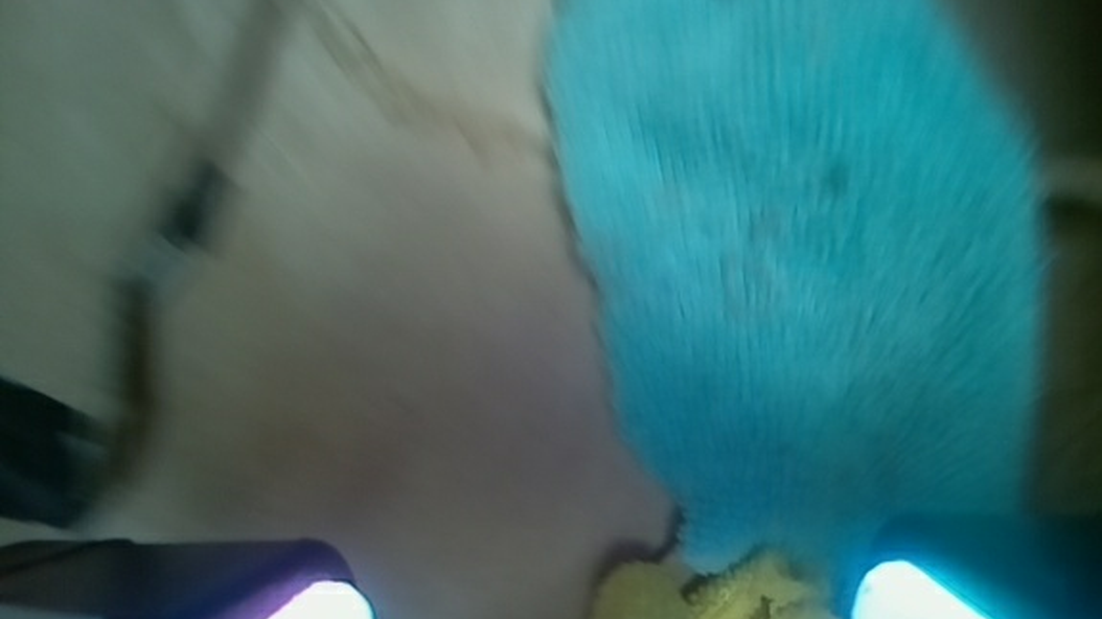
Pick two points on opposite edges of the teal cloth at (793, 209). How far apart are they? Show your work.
Real size ≈ 7.4 cm
Edge pixels: (585, 260), (1028, 152)
Size in pixels = √((1028 − 585)² + (260 − 152)²) = 456 px
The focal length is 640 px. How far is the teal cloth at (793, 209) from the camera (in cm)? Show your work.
Distance = focal length × real size / size in pixels = 640 × 7.4 / 456 = 10.4 cm
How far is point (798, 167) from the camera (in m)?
0.097
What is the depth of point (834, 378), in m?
0.101
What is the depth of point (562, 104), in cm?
9.9
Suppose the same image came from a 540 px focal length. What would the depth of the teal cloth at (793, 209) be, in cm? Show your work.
Distance = focal length × real size / size in pixels = 540 × 7.4 / 456 = 8.8 cm
